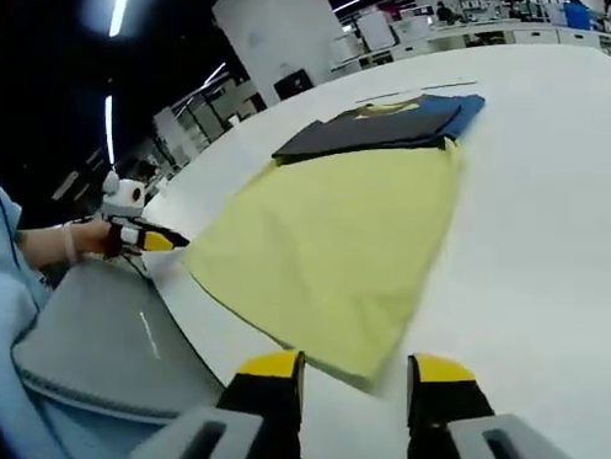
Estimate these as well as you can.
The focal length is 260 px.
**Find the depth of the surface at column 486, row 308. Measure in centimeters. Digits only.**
10.7

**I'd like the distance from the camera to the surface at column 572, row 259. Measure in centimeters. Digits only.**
8.8

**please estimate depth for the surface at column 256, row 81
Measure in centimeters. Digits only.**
294.6

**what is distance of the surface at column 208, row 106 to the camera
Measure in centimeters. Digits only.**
501.7

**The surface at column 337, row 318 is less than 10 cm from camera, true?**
no

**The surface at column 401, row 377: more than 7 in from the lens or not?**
no

